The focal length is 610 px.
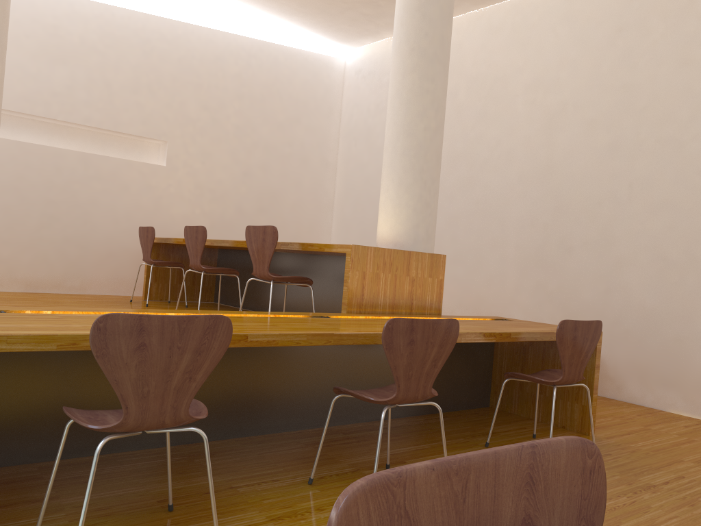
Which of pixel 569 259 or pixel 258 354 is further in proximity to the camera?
pixel 569 259

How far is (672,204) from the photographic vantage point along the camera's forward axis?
4480 mm

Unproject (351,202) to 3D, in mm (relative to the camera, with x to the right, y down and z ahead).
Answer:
(13, -749, 7502)

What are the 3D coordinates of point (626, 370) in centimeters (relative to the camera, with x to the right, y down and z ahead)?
(212, 83, 466)

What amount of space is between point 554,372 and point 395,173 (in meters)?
1.79

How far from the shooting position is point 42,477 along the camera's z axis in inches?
87.3

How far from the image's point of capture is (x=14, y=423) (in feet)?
7.57

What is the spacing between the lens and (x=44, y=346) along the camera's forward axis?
5.55 feet

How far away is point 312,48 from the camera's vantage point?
7618mm

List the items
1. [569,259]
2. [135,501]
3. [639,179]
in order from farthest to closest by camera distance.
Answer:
[569,259]
[639,179]
[135,501]

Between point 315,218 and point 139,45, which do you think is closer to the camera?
point 139,45

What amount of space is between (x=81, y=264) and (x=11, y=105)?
156 cm

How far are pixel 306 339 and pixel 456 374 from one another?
1861mm

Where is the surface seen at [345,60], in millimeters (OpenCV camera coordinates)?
(-66, -2596, 7790)

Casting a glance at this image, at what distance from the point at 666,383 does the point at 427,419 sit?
2.04 meters

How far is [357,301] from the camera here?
339 cm

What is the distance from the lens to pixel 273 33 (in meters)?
7.27

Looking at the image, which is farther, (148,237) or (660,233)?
(148,237)

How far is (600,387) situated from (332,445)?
2.82 m

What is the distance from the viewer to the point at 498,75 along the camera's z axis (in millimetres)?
5839

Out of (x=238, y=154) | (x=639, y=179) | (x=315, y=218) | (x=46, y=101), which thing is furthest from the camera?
(x=315, y=218)

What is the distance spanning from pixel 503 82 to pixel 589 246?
185cm

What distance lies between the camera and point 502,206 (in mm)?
5691
